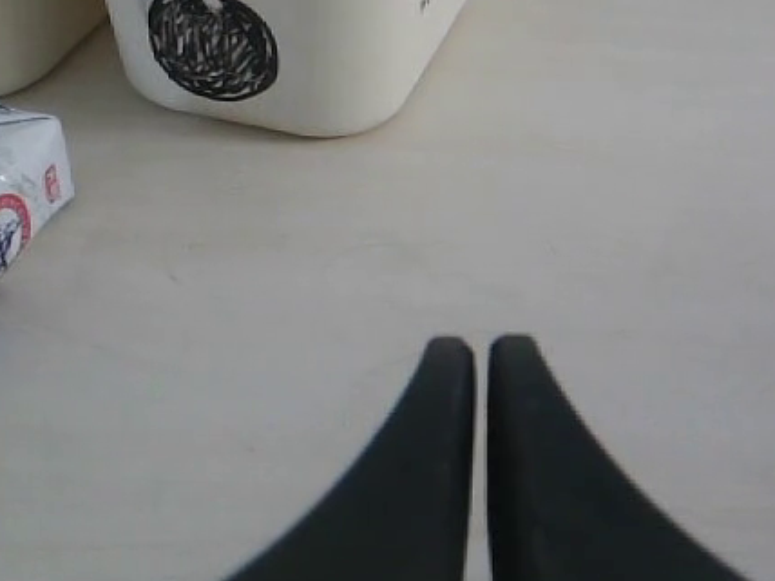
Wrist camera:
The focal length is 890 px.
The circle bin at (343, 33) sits 0.323m from the gripper's fingertips.
